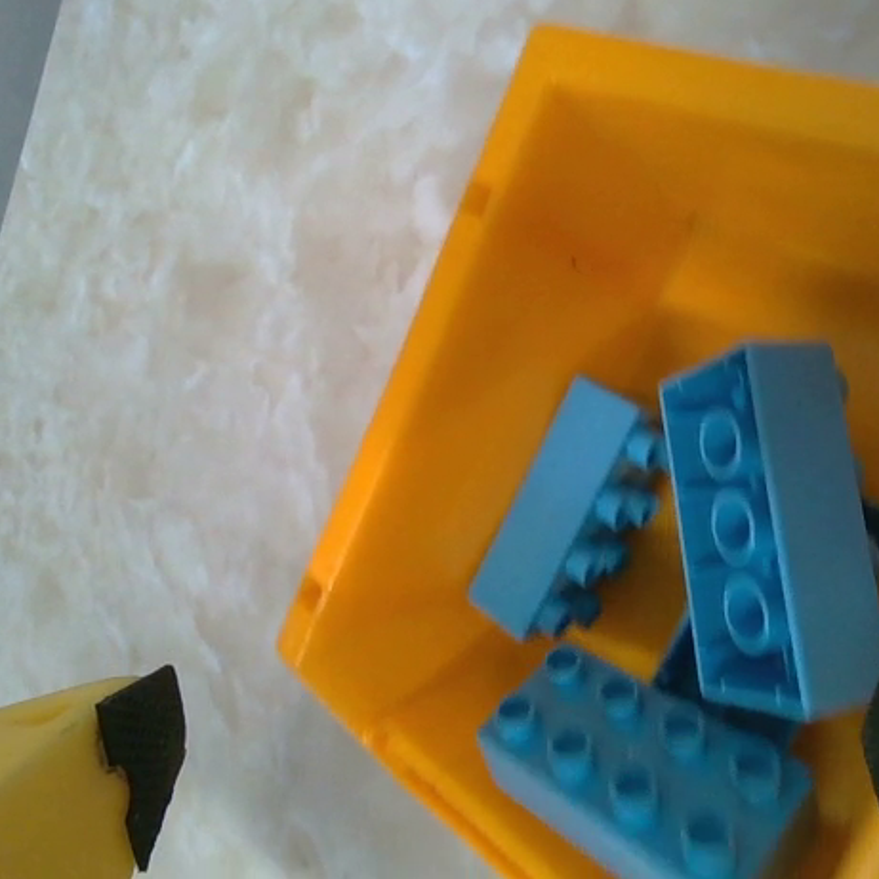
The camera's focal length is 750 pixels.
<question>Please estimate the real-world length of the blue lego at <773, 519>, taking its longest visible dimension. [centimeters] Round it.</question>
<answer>That's around 7 centimeters.</answer>
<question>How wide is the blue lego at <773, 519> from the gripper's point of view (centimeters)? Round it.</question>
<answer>About 3 centimeters across.</answer>
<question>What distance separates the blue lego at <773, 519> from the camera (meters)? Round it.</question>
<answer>About 0.13 meters from the camera.</answer>
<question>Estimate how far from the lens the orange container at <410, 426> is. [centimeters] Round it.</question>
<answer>15 centimeters.</answer>
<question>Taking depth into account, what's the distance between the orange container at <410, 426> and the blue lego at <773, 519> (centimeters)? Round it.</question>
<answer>About 7 centimeters apart.</answer>
